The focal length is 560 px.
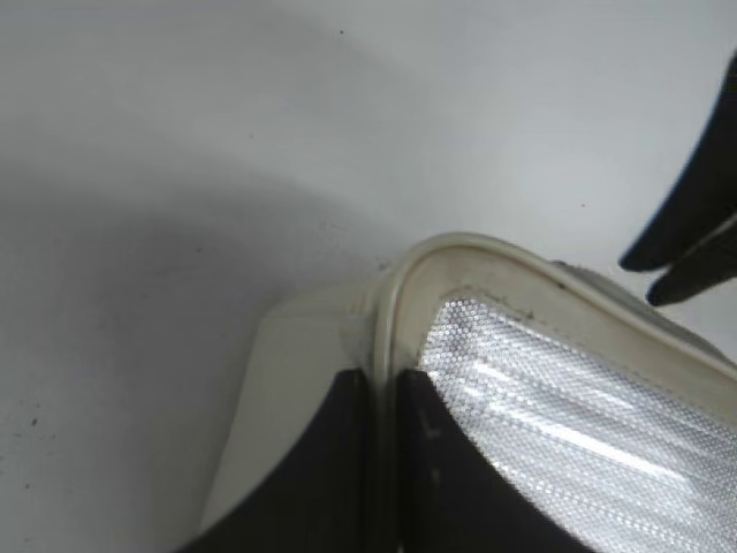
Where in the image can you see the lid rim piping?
(460, 240)

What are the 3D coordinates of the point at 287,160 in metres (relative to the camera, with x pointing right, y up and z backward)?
(-0.040, 0.047, -0.276)

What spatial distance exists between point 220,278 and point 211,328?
0.023 meters

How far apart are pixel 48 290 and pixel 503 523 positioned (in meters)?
0.226

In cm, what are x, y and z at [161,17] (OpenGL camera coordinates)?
(-9.8, 11.4, -27.1)

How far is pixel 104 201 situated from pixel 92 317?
0.051 meters

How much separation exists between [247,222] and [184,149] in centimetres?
4.4

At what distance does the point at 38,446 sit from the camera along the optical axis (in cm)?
22.7

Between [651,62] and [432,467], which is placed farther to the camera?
[651,62]

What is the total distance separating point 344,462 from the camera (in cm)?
8.3

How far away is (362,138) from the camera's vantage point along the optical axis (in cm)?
29.0

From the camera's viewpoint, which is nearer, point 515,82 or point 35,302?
point 35,302

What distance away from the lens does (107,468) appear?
23.2 centimetres

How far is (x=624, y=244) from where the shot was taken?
326 mm

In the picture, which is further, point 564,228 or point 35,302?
point 564,228

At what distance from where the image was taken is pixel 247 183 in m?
0.269

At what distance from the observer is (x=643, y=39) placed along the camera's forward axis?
14.03 inches

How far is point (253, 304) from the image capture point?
0.260m
